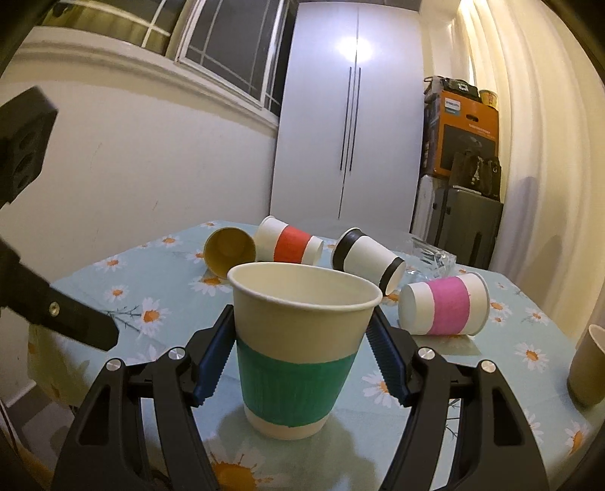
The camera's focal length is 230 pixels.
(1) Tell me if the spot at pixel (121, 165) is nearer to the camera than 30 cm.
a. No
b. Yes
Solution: a
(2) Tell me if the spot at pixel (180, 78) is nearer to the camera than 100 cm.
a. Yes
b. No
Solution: a
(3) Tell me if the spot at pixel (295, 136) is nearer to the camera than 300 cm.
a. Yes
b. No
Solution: a
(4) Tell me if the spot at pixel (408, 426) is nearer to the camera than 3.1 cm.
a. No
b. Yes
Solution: a
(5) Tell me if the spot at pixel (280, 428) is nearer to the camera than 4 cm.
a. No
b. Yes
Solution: a
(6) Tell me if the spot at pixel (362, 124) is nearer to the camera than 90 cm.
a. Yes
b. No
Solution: b
